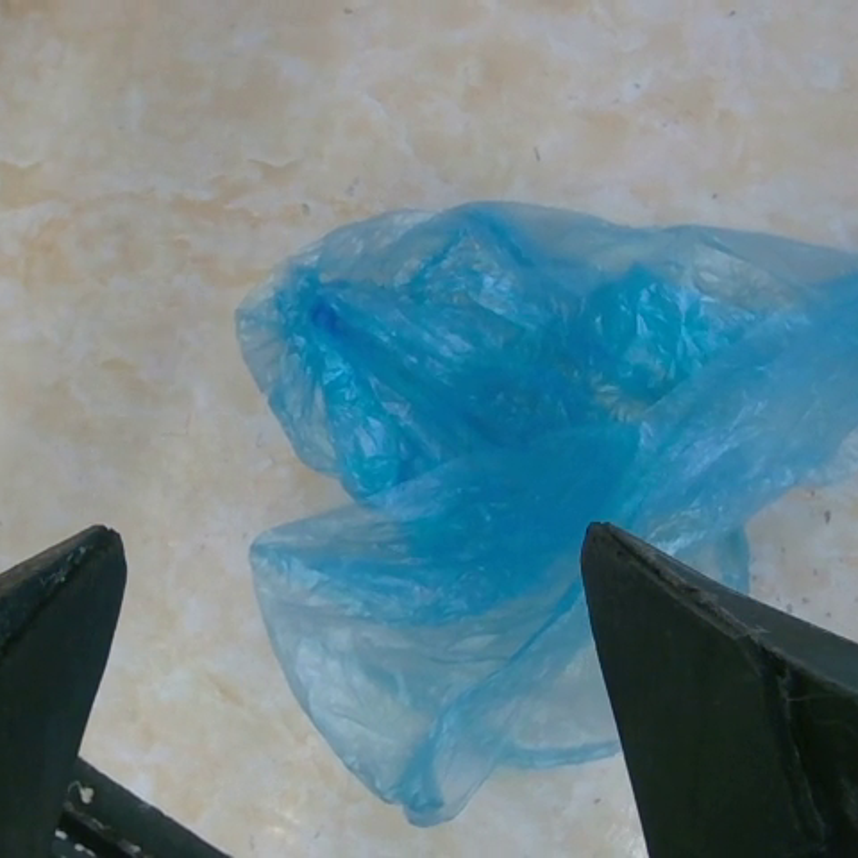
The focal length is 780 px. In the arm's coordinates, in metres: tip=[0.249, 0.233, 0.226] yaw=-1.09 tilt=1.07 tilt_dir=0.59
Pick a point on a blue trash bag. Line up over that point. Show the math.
Blue trash bag: pixel (542, 370)
Where the gripper would land: (434, 563)
Error right in the image: about 0.043 m
Error up in the image: about 0.079 m
Image right, in the arm's axes = (cos(yaw), sin(yaw)) = (cos(-1.09), sin(-1.09)) = (0.462, -0.887)
Image up, in the arm's axes = (-sin(yaw), cos(yaw)) = (0.887, 0.462)
Move = error right * image right + error up * image up = 0.043 * (0.462, -0.887) + 0.079 * (0.887, 0.462) = (0.090, -0.002) m
Goal = tip + move = (0.249, 0.233) + (0.090, -0.002) = (0.339, 0.231) m
Length of the move = sqrt(0.090^2 + (-0.002)^2) = 0.090 m
Lined up before moving (within 0.02 m)? 0.090 >= 0.02, so no
